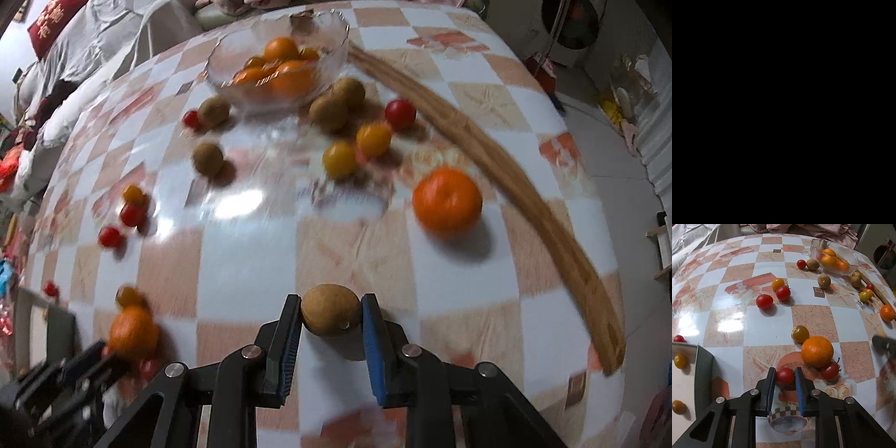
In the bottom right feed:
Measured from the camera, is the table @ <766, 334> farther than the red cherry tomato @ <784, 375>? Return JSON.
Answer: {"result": true}
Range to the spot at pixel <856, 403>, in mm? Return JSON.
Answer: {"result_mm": 54}
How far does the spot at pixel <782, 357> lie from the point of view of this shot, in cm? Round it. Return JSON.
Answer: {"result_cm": 14}
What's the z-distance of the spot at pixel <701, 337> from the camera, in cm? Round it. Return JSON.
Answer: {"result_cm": 14}
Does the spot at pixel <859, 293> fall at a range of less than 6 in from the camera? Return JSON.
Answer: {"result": false}
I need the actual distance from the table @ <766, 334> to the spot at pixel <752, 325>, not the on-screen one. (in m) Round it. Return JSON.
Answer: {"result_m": 0.02}
